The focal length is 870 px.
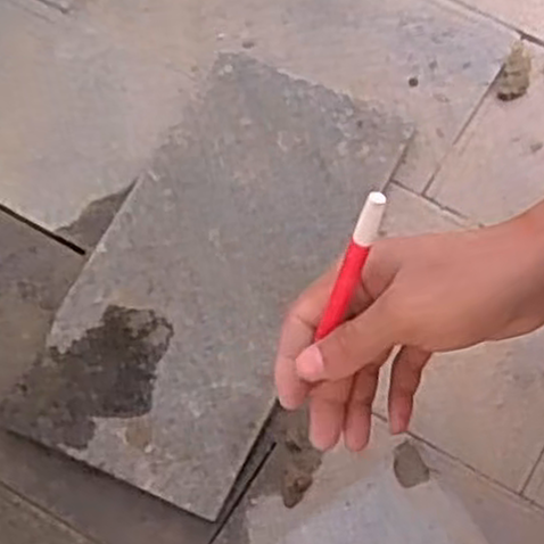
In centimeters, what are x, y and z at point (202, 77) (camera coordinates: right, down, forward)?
(-4.7, -13.8, 66.2)

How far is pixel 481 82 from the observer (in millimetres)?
632

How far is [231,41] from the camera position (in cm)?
66.9

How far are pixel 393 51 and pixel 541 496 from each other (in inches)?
13.41

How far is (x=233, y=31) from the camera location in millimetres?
676

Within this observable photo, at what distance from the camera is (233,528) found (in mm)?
527

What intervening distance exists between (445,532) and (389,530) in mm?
28

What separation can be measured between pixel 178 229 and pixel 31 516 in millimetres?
203

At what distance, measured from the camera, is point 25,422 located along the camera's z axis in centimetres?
55.5

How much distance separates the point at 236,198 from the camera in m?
0.60

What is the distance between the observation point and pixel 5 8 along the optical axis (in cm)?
71.3

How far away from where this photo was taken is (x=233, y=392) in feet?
1.80

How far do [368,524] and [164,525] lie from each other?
17.6 centimetres

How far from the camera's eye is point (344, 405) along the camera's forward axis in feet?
1.42

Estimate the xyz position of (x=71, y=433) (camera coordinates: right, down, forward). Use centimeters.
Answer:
(-12.1, 10.0, 55.0)

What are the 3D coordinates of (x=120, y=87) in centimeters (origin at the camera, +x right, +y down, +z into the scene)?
(-10.6, -13.1, 66.9)
